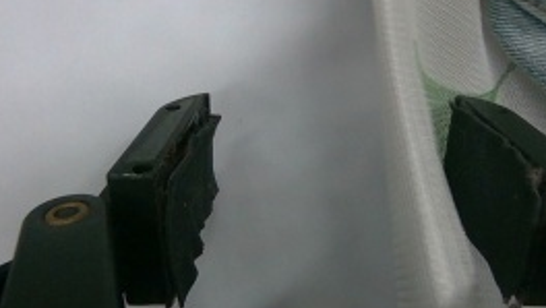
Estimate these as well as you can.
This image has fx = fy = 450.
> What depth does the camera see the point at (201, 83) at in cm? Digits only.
11.7
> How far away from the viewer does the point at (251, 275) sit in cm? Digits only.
10.3
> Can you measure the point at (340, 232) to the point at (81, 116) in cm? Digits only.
7.1
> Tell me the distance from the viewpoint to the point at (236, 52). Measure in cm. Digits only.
11.9
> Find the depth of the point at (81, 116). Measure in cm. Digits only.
11.6
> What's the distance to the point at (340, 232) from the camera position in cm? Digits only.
10.4
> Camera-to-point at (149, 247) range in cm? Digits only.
7.1
